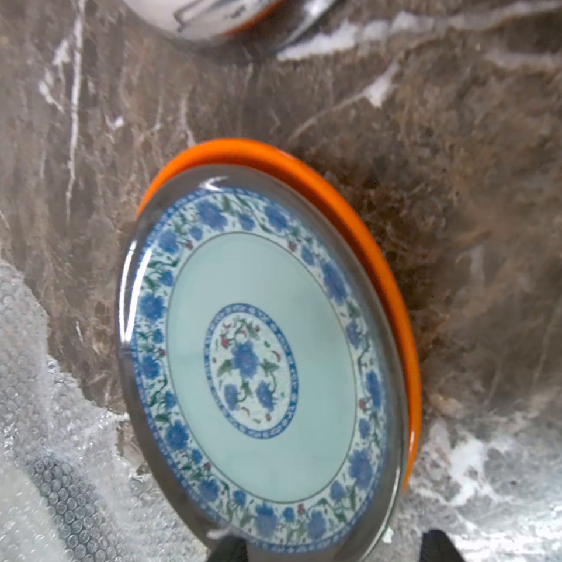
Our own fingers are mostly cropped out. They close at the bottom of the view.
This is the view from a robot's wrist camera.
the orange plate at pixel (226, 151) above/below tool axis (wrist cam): 0.08 metres up
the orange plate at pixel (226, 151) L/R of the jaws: left
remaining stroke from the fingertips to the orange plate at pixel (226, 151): 0.08 metres
